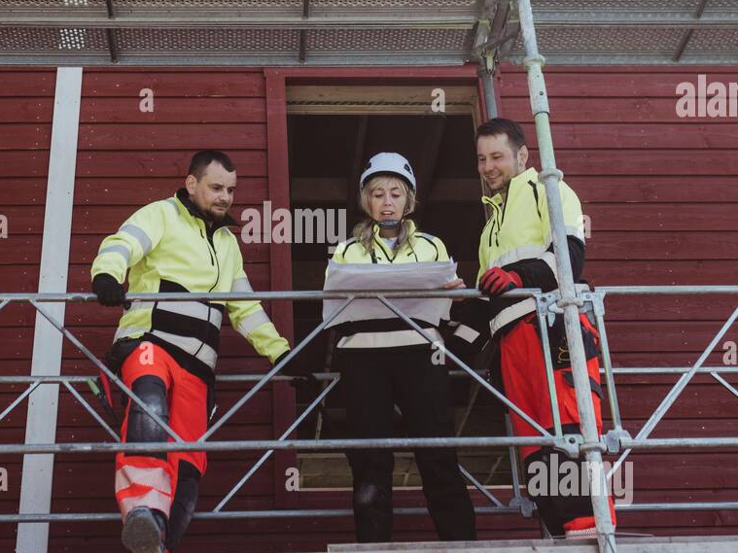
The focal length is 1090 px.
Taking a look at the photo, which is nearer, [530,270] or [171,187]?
[530,270]

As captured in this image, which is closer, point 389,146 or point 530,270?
point 530,270

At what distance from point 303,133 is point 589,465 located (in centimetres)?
550

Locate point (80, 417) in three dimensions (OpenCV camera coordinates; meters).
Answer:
(-1.59, 0.78, 5.89)

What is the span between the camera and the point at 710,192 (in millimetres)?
6868

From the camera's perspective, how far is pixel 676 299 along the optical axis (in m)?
6.55

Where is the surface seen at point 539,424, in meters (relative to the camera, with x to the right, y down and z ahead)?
(0.67, 0.58, 4.36)

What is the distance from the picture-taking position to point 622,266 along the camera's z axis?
661 cm

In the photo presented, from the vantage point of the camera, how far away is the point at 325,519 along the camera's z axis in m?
5.84

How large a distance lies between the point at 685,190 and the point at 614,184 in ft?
1.47

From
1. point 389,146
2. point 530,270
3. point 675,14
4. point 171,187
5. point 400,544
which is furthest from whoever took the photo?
point 389,146

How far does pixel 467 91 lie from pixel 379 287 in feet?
9.41

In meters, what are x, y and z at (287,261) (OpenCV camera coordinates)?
(-0.48, -0.09, 6.32)

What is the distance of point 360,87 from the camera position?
270 inches

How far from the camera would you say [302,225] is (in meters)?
10.4

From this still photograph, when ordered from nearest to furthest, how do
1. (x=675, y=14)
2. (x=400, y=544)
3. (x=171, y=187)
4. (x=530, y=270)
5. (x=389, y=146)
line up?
(x=400, y=544) < (x=530, y=270) < (x=675, y=14) < (x=171, y=187) < (x=389, y=146)

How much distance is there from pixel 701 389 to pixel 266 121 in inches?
119

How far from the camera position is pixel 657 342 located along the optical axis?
6.45m

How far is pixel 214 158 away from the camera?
4.99 metres

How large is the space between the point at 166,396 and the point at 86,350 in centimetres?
38

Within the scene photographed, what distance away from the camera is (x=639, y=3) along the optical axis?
17.6 feet

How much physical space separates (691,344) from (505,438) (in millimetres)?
2837

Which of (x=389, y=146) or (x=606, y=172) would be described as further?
(x=389, y=146)
